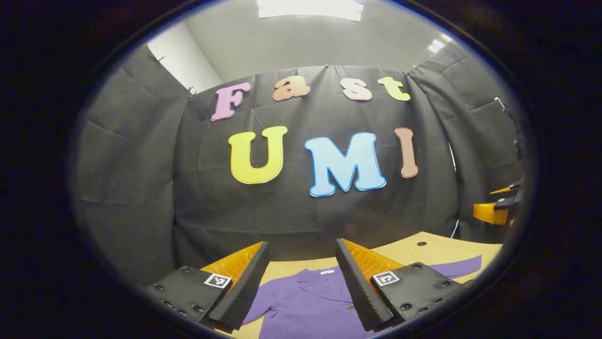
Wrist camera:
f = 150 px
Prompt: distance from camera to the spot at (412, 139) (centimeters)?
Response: 68.5 cm

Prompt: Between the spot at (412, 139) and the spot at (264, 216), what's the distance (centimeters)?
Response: 95.1 cm

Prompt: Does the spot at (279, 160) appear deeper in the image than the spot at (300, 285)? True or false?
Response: true

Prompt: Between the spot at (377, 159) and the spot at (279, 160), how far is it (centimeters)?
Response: 48.4 cm

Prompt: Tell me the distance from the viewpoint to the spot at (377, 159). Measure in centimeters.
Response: 67.5 cm

